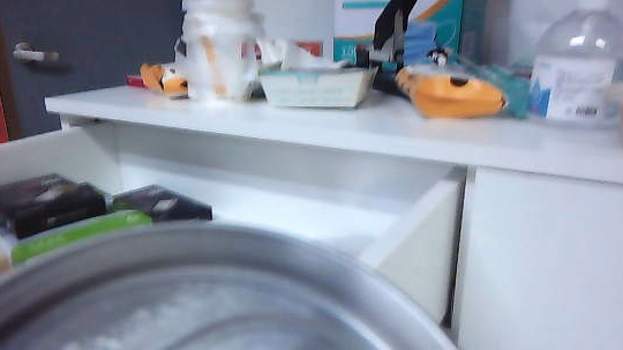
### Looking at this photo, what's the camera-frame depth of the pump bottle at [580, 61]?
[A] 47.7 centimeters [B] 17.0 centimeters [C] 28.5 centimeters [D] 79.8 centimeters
A

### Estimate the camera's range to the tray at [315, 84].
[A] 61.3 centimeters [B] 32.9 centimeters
A

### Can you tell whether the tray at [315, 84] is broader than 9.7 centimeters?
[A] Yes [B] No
B

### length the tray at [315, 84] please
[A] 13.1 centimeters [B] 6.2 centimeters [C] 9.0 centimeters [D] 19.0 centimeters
A

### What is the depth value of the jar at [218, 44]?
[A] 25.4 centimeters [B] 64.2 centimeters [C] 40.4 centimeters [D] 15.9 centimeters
B

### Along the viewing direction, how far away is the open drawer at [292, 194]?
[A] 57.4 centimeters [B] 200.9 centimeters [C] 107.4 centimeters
A

